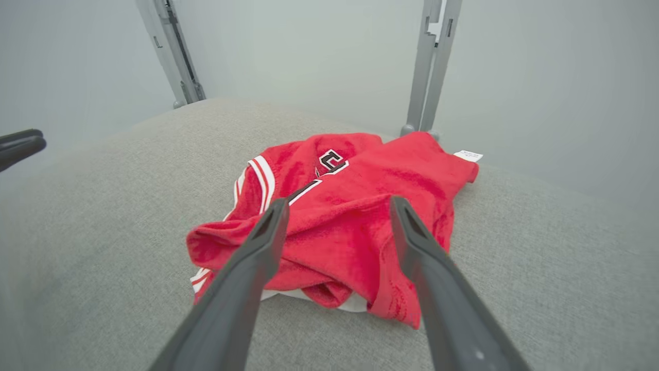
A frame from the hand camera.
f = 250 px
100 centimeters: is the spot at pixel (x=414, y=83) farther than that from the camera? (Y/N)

N.

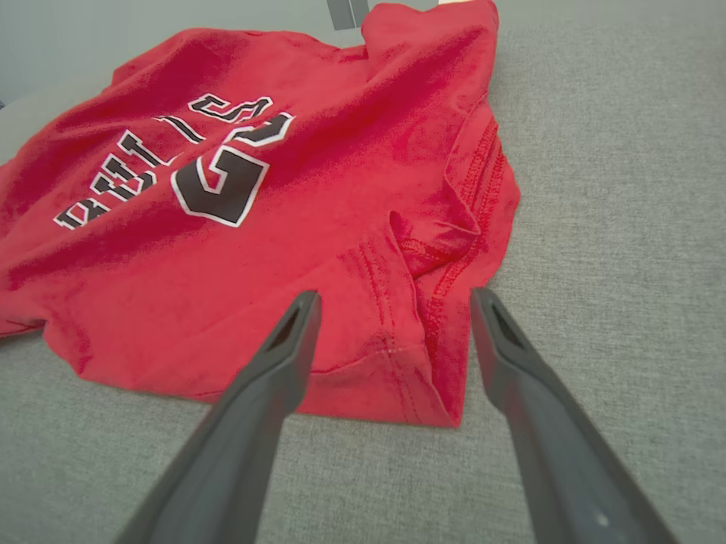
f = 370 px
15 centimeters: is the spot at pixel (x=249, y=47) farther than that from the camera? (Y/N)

Y.

